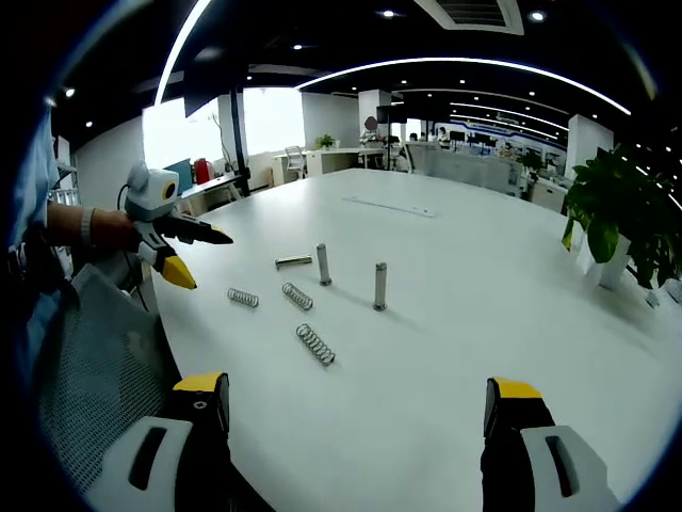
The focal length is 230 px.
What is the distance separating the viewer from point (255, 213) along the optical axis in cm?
61.9

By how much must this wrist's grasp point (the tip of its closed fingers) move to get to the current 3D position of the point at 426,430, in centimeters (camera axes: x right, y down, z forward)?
(5.6, 6.5, 1.5)

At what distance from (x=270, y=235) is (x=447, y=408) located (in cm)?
45.3

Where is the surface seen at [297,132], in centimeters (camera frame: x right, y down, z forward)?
(-111.3, -290.4, 401.4)

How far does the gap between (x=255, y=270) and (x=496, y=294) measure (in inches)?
14.67

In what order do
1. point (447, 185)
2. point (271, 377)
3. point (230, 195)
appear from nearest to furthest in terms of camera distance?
point (271, 377), point (447, 185), point (230, 195)

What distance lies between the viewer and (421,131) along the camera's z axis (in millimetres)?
4171

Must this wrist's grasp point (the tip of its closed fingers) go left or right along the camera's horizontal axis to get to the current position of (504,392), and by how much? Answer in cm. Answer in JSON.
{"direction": "right", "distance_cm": 5.1}

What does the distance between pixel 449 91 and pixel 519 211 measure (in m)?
4.848

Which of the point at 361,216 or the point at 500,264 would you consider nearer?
the point at 500,264

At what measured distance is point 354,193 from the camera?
2.404 ft

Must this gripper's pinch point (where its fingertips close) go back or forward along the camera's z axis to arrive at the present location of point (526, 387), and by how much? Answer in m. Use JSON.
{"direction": "back", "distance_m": 0.069}

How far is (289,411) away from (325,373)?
1.97 inches

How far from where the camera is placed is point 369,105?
388.6 cm

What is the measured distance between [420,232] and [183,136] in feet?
13.764

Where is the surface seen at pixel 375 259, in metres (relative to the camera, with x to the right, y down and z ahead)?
(0.040, -0.018, 0.360)

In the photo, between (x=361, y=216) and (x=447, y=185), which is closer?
(x=361, y=216)

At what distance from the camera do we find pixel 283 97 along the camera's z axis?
3433 millimetres

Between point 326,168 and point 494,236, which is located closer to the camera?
point 494,236

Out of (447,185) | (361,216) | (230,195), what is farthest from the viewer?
(230,195)

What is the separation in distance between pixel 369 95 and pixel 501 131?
10.705 feet

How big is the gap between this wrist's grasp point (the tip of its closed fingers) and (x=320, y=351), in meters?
0.091

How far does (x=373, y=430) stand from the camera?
14.6 centimetres

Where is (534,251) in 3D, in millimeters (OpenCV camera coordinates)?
(398, -44, 371)

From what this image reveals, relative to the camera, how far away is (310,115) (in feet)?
13.000

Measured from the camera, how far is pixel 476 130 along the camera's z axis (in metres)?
4.132

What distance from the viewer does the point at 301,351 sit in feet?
0.712
